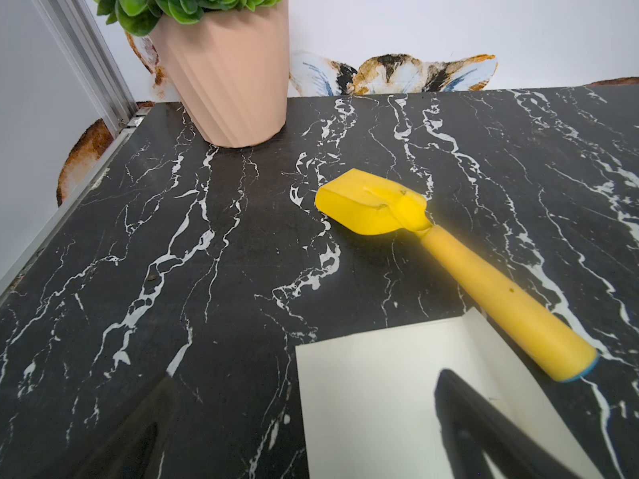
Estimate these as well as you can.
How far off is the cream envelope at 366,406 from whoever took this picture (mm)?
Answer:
149 mm
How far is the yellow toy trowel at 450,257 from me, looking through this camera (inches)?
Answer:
7.0 in
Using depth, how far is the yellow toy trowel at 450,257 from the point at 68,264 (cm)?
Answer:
29.1 cm
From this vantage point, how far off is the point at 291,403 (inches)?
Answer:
5.9 in
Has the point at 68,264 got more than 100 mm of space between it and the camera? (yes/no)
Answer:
yes
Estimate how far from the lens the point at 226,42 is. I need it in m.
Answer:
0.209 m
